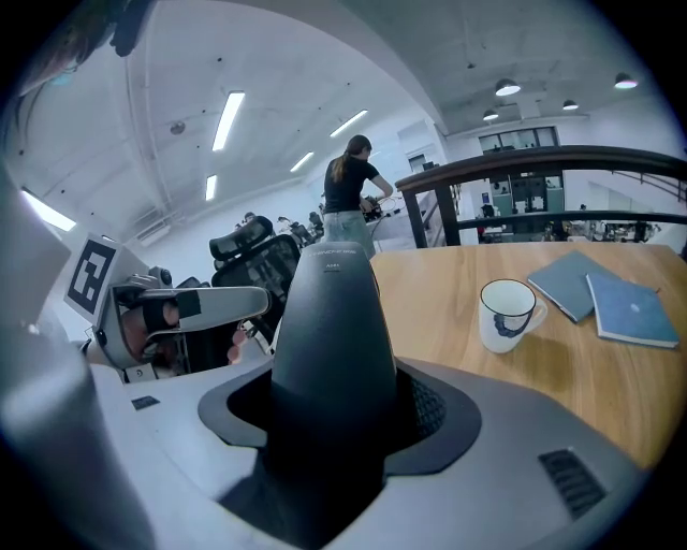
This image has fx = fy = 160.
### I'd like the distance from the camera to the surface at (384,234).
1.287 m.

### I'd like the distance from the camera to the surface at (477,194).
4.153 m.

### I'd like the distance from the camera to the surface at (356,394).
0.066 m.

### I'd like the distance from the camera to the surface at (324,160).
4.539 m.

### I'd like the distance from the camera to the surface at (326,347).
0.082 m.

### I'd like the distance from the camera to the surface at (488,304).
0.172 m.

